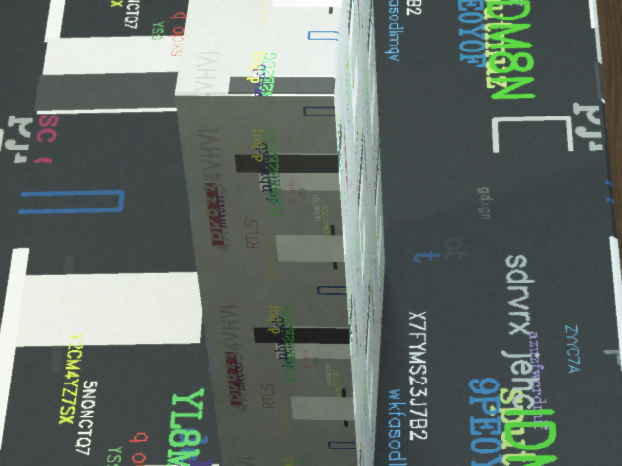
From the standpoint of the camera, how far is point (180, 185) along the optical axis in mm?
1142

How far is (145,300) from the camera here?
3.582 ft

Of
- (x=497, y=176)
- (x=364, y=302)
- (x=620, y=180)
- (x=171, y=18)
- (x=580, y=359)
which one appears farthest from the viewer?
(x=620, y=180)

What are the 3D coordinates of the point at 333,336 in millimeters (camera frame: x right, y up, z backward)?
(8, -37, -849)

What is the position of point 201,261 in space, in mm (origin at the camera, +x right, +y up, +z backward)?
(-38, -10, -825)

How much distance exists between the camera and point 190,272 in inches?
43.41

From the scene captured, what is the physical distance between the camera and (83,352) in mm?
1072

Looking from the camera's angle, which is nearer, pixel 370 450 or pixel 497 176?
pixel 370 450

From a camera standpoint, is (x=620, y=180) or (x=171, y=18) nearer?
(x=171, y=18)

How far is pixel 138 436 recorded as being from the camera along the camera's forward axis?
103.6 centimetres

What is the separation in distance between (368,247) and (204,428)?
127mm

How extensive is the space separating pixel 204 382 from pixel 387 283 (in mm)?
99

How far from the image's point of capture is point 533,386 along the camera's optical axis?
104.4 cm

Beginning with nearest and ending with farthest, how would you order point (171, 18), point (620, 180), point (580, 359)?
1. point (580, 359)
2. point (171, 18)
3. point (620, 180)

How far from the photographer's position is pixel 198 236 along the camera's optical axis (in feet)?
2.675

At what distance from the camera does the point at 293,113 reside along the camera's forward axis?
30.34 inches

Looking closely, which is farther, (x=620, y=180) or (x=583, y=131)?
(x=620, y=180)

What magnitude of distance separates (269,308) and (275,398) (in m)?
0.050

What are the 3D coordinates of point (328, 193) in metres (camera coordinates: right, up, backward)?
(0.006, 0.013, -0.797)

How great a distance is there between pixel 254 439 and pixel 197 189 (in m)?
0.133

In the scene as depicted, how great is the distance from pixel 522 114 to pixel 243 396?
33.7 cm

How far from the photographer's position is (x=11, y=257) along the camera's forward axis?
3.659ft

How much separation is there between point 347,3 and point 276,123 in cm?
7.0
